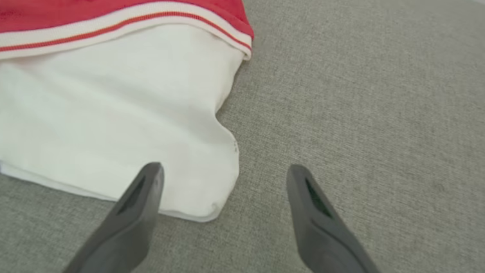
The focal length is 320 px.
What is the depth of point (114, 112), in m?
0.16
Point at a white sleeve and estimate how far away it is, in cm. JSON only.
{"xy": [100, 122], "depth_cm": 15.5}
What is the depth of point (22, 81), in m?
0.16
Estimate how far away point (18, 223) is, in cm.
13.9
